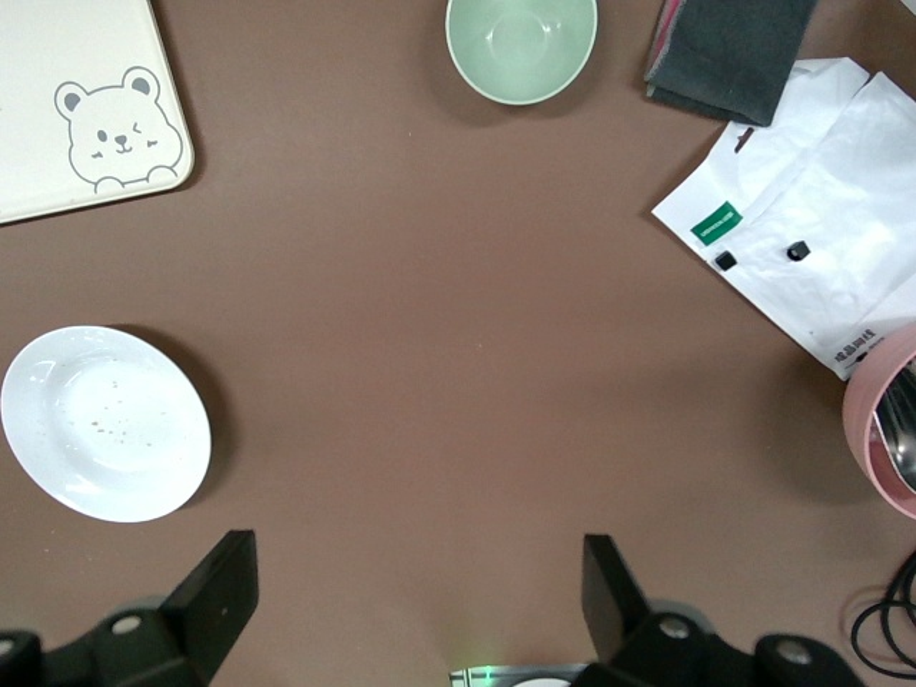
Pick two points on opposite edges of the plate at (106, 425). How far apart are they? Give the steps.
Actual span ≈ 22.4 cm
Opposite edges: (27, 346), (184, 502)
Apparent span = sqrt((184 - 27)^2 + (502 - 346)^2) = 221 px
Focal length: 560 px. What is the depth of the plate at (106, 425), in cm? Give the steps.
Distance = focal length * actual span / apparent span = 560 * 22.4 / 221 = 56.8 cm
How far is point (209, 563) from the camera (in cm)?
12.9
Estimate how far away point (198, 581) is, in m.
0.121
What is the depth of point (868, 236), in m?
0.514
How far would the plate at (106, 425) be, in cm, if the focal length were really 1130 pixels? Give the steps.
Distance = focal length * actual span / apparent span = 1130 * 22.4 / 221 = 114.5 cm
